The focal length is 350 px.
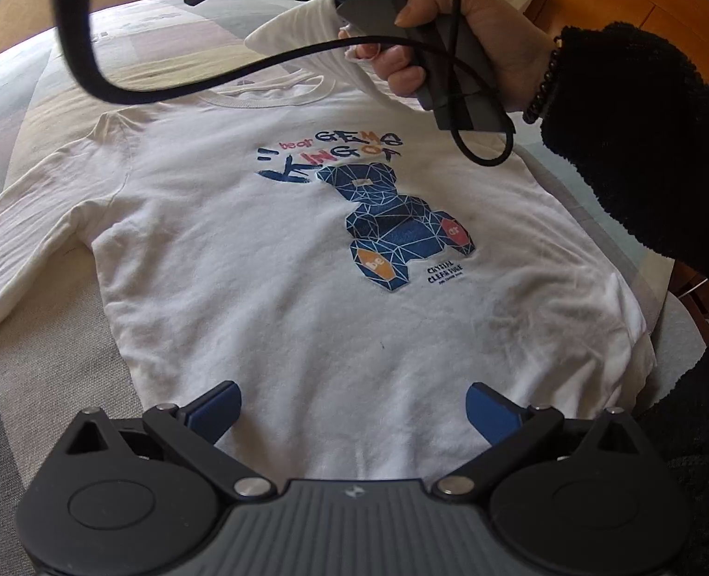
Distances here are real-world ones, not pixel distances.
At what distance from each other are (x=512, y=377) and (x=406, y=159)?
211 millimetres

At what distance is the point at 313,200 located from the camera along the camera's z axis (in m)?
0.243

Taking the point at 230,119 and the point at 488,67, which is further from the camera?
the point at 230,119

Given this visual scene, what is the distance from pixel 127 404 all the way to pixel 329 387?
104 millimetres

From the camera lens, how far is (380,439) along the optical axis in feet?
0.523

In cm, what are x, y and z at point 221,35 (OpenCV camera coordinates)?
(-22.6, -43.5, 44.4)

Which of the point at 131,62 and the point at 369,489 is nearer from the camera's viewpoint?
the point at 369,489

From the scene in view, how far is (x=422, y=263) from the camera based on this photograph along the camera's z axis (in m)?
0.231

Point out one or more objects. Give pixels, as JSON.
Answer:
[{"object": "black cable", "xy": [219, 78]}]

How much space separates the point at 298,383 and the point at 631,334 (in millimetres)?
307

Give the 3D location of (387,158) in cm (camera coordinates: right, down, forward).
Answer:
(3.0, -11.6, 29.6)

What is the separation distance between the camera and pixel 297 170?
262 mm

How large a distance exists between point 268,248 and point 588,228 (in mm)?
365

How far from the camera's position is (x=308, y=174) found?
0.261 metres

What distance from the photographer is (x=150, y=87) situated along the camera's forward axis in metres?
0.311

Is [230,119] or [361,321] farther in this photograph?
[230,119]

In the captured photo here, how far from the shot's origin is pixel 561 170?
416 millimetres

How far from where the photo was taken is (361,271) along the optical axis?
0.215 metres
